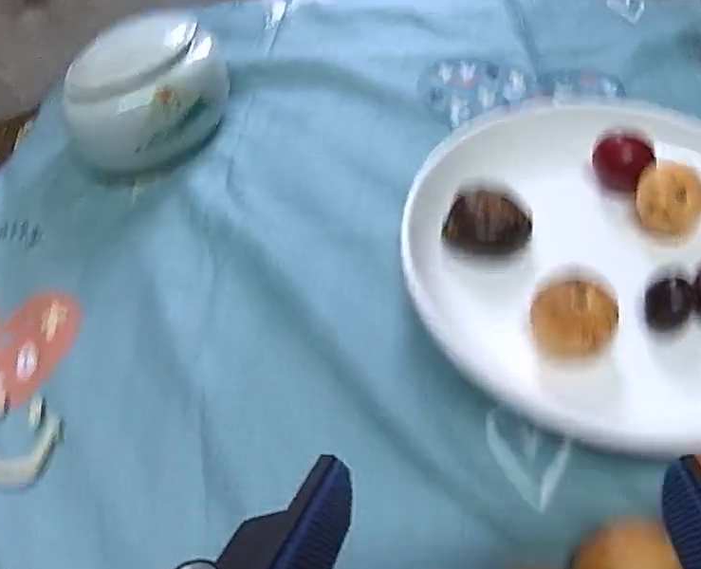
The pale lidded ceramic jar at pixel 145,96 sits 0.372 meters from the camera.
The distance between the camera and the light-blue patterned tablecloth at pixel 202,319 comes out to 0.320 meters.
Point 182,331 lies at roughly 0.316 meters from the camera.
distance from the light-blue patterned tablecloth at pixel 202,319 to the pale lidded ceramic jar at pixel 145,96 is roughly 0.166 meters
